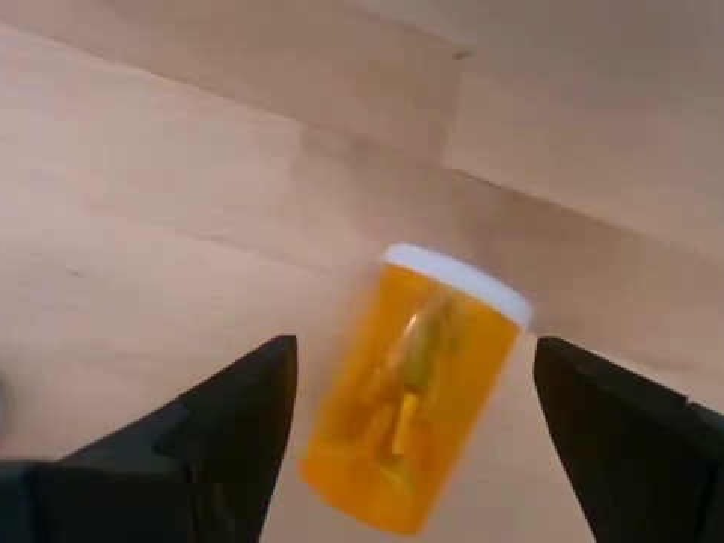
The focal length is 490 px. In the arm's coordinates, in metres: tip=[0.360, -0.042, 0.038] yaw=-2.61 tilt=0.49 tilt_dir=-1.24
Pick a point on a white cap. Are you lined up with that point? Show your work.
White cap: pixel (412, 257)
Going straight down, the gripper lands at: (409, 352)
Gap right in the image: about 0.004 m
Gap up in the image: about 0.029 m
Image right, in the arm's axes = (cos(yaw), sin(yaw)) = (cos(-2.61), sin(-2.61)) = (-0.862, -0.507)
Image up, in the arm's axes = (-sin(yaw), cos(yaw)) = (0.507, -0.862)
Move = gap right * image right + gap up * image up = 0.004 * (-0.862, -0.507) + 0.029 * (0.507, -0.862) = (0.011, -0.027) m
New position = tip + move = (0.360, -0.042) + (0.011, -0.027) = (0.371, -0.069) m
Distance to move = sqrt(0.011^2 + (-0.027)^2) = 0.029 m
Lined up (within 0.02 m)? 0.029 >= 0.02, so no
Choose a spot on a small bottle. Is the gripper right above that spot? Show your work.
Small bottle: pixel (445, 322)
Going straight down, the gripper lands at: (409, 352)
Gap right in the image: about 0.010 m
Gap up in the image: about 0.008 m
Image right, in the arm's axes = (cos(yaw), sin(yaw)) = (cos(-2.61), sin(-2.61)) = (-0.862, -0.507)
Image up, in the arm's axes = (-sin(yaw), cos(yaw)) = (0.507, -0.862)
Move = gap right * image right + gap up * image up = 0.010 * (-0.862, -0.507) + 0.008 * (0.507, -0.862) = (-0.005, -0.012) m
New position = tip + move = (0.360, -0.042) + (-0.005, -0.012) = (0.355, -0.054) m
Distance to move = sqrt((-0.005)^2 + (-0.012)^2) = 0.013 m
Lined up (within 0.02 m)? 0.013 < 0.02, so yes
